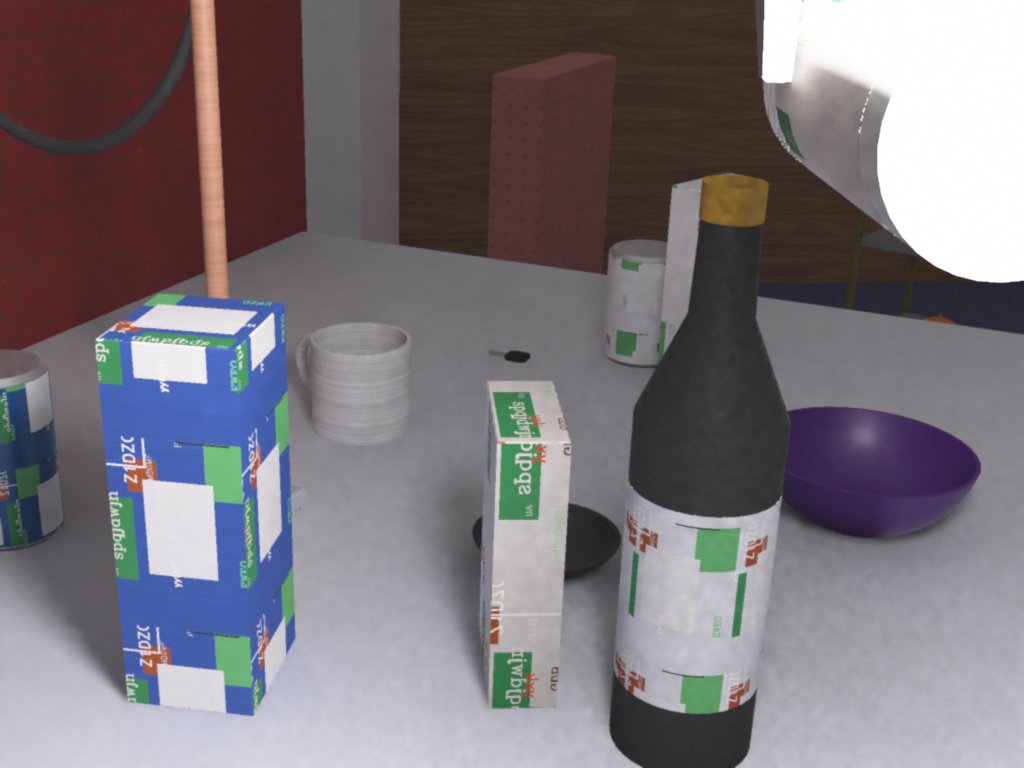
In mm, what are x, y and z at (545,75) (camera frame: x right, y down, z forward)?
(78, -722, 2906)

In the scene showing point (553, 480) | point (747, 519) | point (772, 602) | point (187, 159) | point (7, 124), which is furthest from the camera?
point (187, 159)

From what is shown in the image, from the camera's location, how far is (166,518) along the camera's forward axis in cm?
63.4

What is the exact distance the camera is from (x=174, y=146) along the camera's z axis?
135.2cm

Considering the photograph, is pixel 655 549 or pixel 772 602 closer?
pixel 655 549

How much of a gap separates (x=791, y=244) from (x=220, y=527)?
167.22 inches

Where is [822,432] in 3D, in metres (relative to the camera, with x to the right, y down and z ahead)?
(0.243, 0.038, 0.973)

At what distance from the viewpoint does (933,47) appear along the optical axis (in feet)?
0.885

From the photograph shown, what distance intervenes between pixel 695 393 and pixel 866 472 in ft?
1.439

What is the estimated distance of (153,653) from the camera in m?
0.665

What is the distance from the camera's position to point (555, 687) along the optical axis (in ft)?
2.241

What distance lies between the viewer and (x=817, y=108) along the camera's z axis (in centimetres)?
32.7

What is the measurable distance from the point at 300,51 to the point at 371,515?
2.800ft

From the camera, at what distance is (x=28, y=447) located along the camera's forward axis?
2.652ft

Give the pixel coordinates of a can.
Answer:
(634, 302)

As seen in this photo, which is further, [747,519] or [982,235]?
[747,519]

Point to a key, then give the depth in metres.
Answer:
[512, 355], 1.208 metres

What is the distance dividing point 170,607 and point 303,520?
0.766ft

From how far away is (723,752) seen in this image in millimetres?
636
